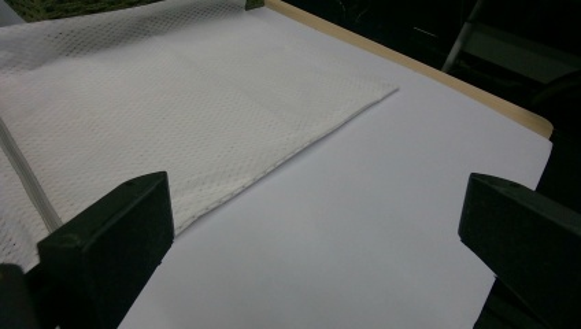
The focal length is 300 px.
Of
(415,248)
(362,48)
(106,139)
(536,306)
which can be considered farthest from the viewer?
(362,48)

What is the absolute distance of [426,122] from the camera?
14.43 inches

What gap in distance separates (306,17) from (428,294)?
0.523 meters

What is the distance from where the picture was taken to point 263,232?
0.244 meters

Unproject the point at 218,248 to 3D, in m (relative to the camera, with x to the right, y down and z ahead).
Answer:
(-0.055, 0.065, 0.229)

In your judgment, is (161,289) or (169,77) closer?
(161,289)

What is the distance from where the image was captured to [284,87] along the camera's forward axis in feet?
1.286

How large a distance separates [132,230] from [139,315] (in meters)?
0.161

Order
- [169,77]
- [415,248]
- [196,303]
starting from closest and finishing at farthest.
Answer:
[196,303], [415,248], [169,77]

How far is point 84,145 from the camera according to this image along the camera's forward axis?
0.291m

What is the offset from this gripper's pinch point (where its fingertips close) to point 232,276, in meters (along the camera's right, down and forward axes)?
(-0.051, 0.075, 0.104)

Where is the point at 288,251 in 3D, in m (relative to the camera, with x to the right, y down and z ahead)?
(-0.001, 0.069, 0.235)

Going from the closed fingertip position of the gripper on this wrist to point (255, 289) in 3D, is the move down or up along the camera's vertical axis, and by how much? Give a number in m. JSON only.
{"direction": "down", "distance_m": 0.083}

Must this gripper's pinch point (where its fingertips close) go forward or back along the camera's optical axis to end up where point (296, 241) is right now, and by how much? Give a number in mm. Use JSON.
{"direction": "forward", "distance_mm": 129}

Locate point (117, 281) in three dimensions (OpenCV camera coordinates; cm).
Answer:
(-3.7, 2.5, 6.4)

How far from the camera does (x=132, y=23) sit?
1.399 feet

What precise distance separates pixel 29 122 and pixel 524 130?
0.573m

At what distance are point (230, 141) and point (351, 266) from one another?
0.170 m

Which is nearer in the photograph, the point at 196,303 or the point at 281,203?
the point at 196,303

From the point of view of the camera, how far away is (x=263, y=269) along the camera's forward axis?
222 mm

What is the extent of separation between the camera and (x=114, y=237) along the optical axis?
2.49 inches

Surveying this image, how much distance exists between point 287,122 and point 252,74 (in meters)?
0.111

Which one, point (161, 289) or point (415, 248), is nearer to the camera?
point (161, 289)

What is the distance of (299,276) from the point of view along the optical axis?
22.2 cm

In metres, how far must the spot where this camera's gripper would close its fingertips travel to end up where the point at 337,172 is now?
0.189

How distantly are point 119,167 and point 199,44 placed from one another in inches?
10.35

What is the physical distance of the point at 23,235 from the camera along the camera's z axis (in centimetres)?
22.6
